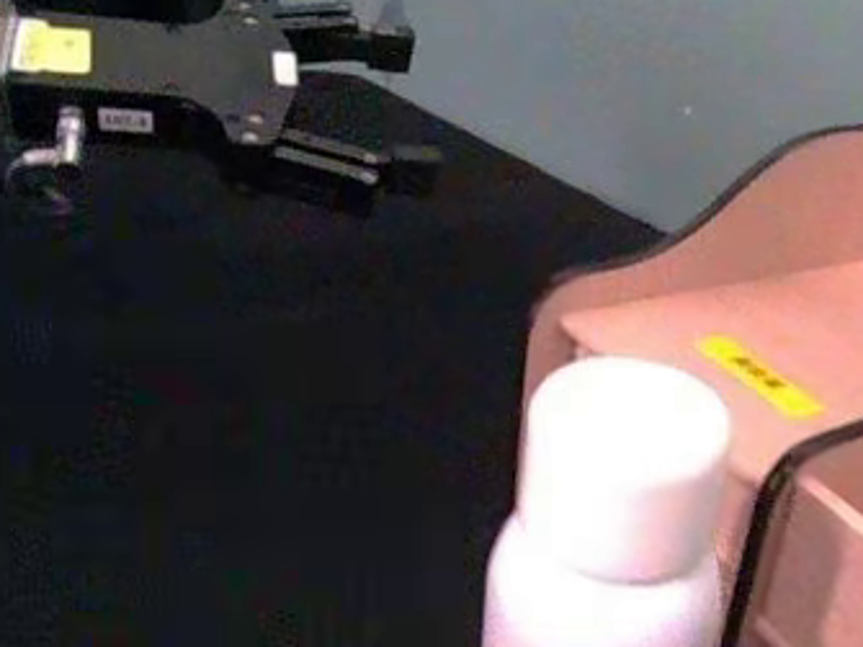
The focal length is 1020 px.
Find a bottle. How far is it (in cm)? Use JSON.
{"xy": [598, 599], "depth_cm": 17.2}
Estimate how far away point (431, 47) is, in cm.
79.9
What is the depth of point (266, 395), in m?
0.44
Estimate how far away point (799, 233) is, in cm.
37.9
